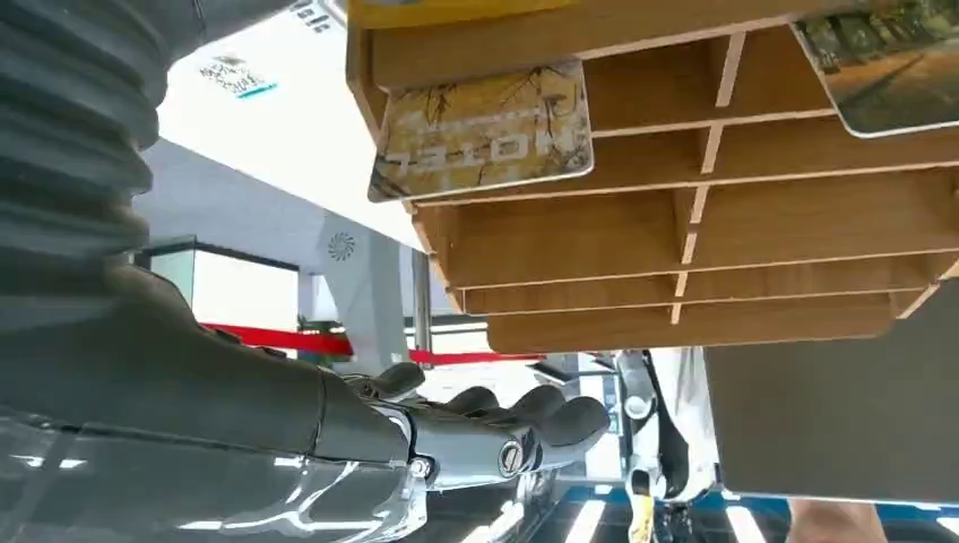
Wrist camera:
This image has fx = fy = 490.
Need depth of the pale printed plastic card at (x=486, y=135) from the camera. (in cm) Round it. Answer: 13 centimetres
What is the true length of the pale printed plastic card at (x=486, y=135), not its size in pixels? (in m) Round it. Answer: 0.06 metres
